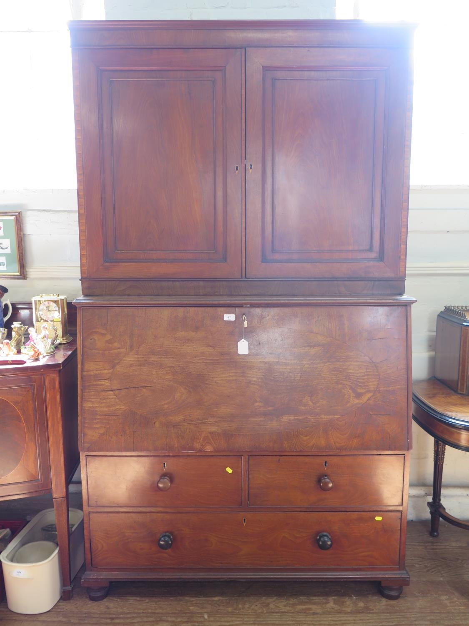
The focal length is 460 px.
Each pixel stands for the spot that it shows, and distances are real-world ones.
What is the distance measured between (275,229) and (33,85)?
164 cm

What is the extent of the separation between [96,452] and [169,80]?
4.88ft

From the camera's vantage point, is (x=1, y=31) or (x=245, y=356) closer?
(x=245, y=356)

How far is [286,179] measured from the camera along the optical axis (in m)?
1.81

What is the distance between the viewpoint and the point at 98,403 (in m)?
1.86

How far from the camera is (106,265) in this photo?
1.85 metres

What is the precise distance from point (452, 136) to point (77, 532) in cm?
277

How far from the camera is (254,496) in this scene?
6.32 ft

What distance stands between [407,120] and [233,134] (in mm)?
676

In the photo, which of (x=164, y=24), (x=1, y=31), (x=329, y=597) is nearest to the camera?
(x=164, y=24)

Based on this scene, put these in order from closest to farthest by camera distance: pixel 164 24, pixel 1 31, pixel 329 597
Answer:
pixel 164 24
pixel 329 597
pixel 1 31

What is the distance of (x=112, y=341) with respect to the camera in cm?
185

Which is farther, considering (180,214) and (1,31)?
(1,31)

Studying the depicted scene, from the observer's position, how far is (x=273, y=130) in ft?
5.84

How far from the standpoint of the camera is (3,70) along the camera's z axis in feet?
8.07

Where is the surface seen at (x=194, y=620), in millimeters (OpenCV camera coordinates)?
(-165, 1258, 1897)

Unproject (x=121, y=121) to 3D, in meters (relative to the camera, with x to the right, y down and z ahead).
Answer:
(-0.43, -0.73, 1.78)

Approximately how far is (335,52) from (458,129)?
3.70 ft

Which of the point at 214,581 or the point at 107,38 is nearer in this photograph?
the point at 107,38

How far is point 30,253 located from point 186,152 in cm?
120

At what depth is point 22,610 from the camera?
1.94 m

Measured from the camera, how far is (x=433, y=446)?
2574 mm

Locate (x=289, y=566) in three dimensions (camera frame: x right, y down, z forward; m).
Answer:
(0.23, 1.08, 1.97)
